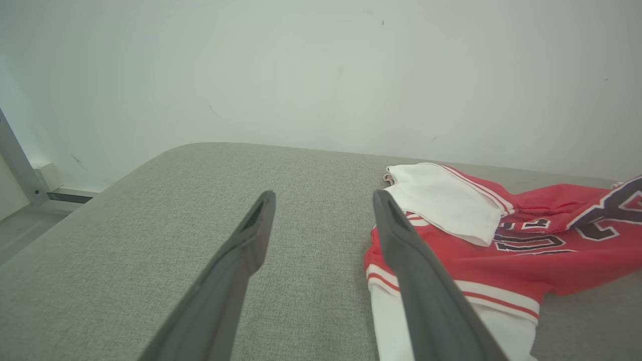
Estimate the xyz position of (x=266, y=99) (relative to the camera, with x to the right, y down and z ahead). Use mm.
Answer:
(-137, -230, 612)

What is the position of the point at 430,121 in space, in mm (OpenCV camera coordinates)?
(279, -179, 622)

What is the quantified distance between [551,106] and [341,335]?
2.515 ft

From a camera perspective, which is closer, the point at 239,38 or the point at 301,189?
the point at 301,189

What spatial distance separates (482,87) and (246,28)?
0.57 m

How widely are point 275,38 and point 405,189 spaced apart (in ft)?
1.56

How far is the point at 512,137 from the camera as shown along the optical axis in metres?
0.63

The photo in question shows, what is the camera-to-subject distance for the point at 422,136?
64.2 centimetres

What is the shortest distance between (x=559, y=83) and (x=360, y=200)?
25.22 inches

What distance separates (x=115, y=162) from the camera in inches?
27.94

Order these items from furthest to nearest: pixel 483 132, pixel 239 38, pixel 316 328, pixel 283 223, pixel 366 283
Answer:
pixel 483 132
pixel 239 38
pixel 283 223
pixel 366 283
pixel 316 328

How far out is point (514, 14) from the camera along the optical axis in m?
0.50

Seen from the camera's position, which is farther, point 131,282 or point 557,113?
point 557,113

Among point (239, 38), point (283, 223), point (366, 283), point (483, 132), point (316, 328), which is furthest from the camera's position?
point (483, 132)

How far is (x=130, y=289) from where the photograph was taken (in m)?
0.20

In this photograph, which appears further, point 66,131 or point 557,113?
point 66,131

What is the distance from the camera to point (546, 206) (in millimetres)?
255

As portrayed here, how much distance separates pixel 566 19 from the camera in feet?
1.64

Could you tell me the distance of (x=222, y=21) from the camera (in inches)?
21.05

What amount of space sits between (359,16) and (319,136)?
0.28m

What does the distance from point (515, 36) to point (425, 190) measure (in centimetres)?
52.1

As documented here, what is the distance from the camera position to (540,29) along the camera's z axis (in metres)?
0.51

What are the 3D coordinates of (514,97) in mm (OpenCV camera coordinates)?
(477, -231, 585)
